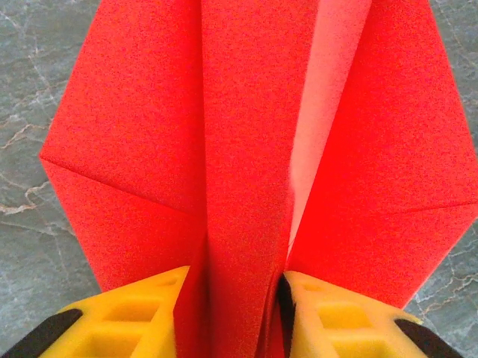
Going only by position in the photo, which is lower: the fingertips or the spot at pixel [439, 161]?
The fingertips.

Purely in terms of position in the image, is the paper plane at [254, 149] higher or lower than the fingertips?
Higher.

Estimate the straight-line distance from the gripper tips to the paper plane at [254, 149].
Approx. 4.6 centimetres.

